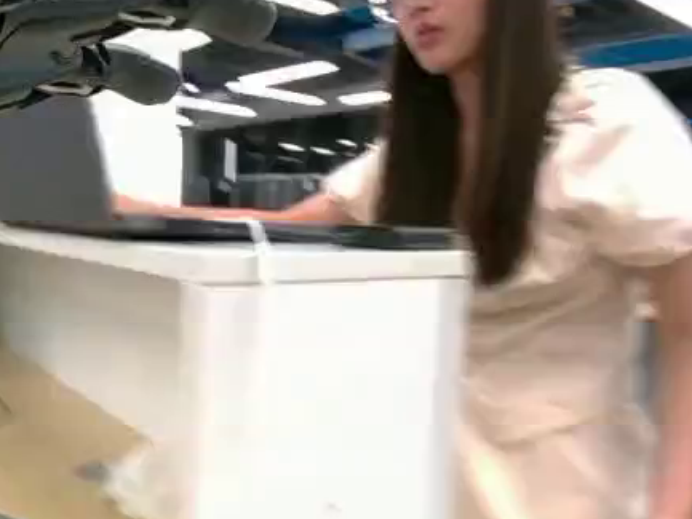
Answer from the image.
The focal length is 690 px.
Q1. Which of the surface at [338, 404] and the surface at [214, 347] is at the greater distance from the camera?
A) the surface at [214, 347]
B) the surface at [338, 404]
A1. B) the surface at [338, 404]

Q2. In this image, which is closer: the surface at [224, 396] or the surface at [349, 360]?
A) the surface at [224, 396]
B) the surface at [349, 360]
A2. A) the surface at [224, 396]

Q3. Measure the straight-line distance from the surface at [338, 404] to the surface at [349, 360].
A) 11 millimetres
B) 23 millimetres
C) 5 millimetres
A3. B) 23 millimetres

